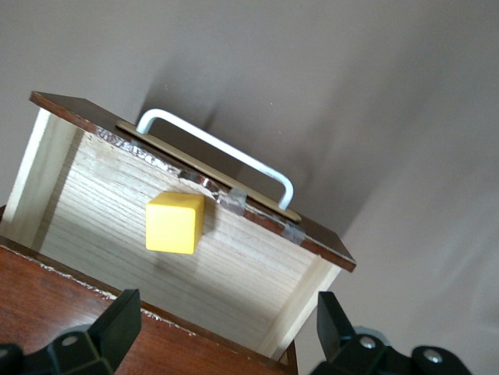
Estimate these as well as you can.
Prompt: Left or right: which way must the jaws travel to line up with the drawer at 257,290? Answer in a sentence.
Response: Relative to the end effector, the drawer at 257,290 falls on the right.

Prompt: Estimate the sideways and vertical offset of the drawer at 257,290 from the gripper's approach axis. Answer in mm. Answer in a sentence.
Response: The in-plane displacement from the gripper axis to the drawer at 257,290 amounts to 20 millimetres to the right and 87 millimetres down.

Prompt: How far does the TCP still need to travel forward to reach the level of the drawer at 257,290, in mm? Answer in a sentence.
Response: For the fingertips to be even with the drawer at 257,290, the arm must advance 196 millimetres.

